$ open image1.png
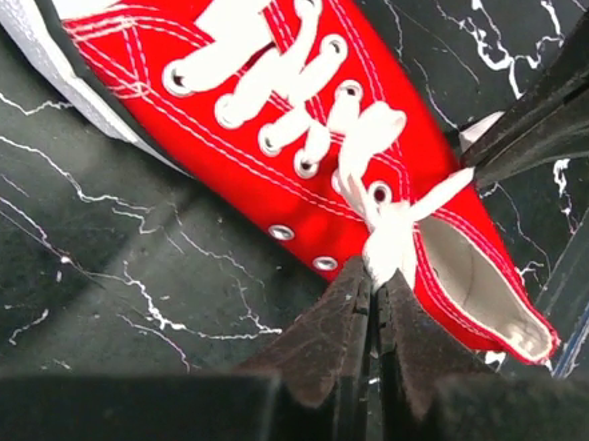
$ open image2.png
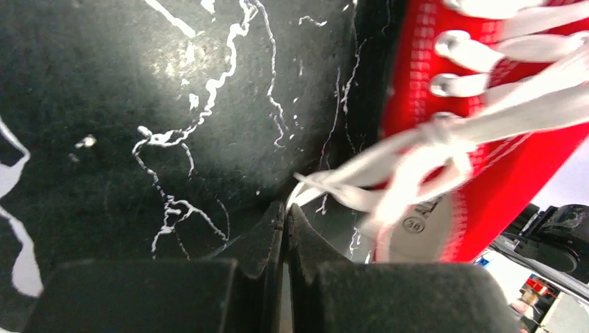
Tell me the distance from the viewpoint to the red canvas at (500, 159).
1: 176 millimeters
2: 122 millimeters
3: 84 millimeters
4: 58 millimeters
2

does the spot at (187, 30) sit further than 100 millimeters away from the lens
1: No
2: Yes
1

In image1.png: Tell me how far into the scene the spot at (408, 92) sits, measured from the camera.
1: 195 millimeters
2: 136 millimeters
1

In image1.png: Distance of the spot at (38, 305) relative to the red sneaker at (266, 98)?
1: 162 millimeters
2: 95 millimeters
2

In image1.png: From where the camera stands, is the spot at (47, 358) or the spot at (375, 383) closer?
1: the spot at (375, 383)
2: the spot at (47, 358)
2

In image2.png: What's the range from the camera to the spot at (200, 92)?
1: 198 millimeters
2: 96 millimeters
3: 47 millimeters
2

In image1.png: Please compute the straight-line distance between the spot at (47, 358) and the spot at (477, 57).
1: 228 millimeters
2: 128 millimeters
1

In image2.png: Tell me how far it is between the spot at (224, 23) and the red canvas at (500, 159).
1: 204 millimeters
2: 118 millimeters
2

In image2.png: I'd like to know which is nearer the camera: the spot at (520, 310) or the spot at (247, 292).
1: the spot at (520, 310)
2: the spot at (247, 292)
2

